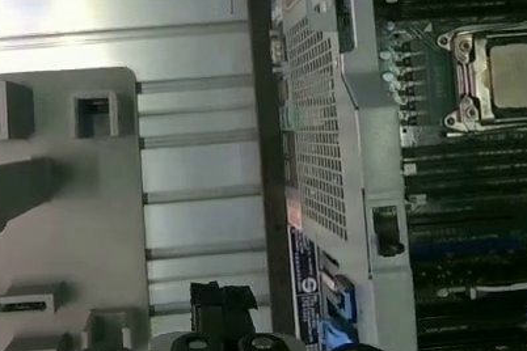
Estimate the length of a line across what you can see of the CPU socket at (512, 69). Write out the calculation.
Actual span ≈ 7.2 cm
Edge pixels: (509, 25), (516, 128)
Span in pixels = √((516 - 509)² + (128 - 25)²) = 103 px
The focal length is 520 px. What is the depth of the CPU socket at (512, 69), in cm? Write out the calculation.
Distance from the camera = focal length × actual span / span in pixels = 520 × 7.2 / 103 = 36.3 cm
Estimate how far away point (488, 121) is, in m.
0.355
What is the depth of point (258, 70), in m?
0.356
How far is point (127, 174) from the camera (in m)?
0.365
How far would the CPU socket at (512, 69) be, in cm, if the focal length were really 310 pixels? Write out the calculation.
Distance from the camera = focal length × actual span / span in pixels = 310 × 7.2 / 103 = 21.7 cm
